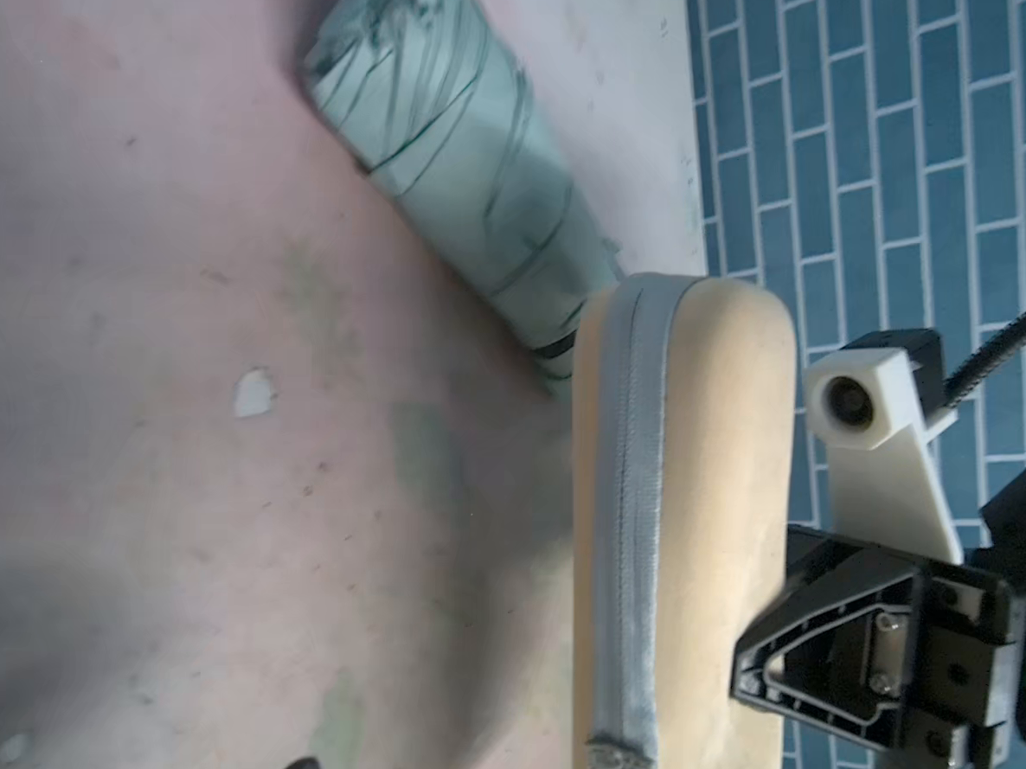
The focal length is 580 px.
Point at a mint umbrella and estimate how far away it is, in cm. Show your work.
Location: (451, 144)
Opposite edges: (404, 219), (541, 115)
Size in pixels = sqrt((541 - 404)^2 + (219 - 115)^2) = 172 px
True size: about 5.3 cm
Depth = focal length * true size / size in pixels = 580 * 5.3 / 172 = 17.9 cm
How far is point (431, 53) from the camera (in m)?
0.150
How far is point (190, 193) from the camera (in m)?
0.126
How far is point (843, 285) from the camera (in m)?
0.632
